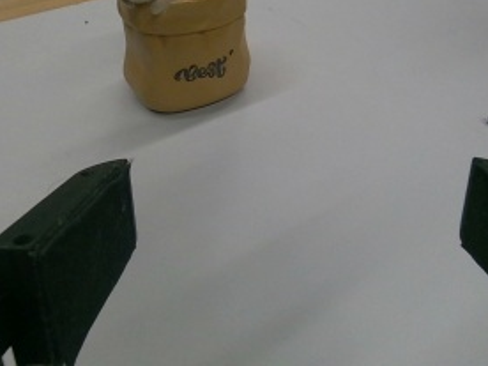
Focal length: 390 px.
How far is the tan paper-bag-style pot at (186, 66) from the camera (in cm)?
22.9
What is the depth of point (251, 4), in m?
0.360
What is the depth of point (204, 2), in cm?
20.7
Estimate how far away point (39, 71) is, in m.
0.286
